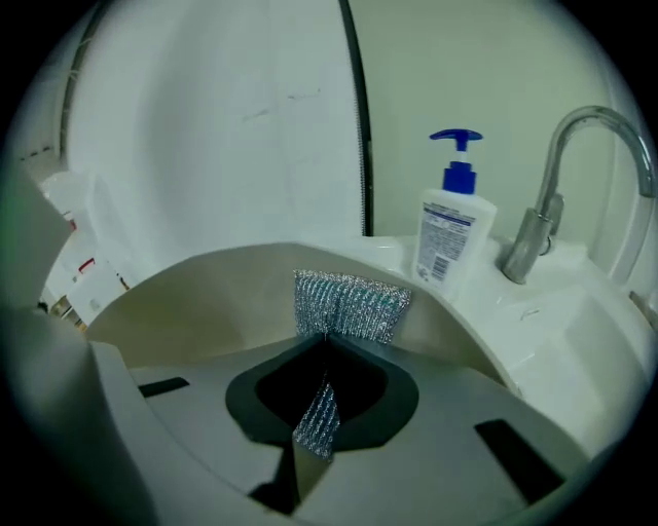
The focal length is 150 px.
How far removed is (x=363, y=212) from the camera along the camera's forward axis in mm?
199

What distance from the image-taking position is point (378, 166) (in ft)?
0.577

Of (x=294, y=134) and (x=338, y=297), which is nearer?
(x=338, y=297)

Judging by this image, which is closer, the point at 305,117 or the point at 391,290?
the point at 391,290

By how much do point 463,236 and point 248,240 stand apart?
0.291m

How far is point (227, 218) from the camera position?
0.235 m

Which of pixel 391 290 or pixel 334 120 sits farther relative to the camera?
pixel 334 120

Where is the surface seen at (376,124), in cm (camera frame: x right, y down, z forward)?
(5.7, -16.4, 14.7)

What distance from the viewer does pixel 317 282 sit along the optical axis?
0.123 m

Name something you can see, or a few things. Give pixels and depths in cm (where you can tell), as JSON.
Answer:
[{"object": "soap pump bottle", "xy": [451, 227], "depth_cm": 11.4}, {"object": "chrome faucet", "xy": [548, 183]}, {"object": "silver mesh scrubber", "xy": [350, 303]}]

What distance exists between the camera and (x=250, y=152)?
0.176 metres

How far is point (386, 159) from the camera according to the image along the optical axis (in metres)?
0.172

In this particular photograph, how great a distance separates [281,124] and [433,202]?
0.653ft

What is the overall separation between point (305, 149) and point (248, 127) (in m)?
0.092

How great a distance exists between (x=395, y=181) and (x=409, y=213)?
0.048 m

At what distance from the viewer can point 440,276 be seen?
133mm

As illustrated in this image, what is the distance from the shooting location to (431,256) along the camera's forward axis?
140 millimetres

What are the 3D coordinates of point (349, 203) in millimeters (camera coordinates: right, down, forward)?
(26, -74, 195)
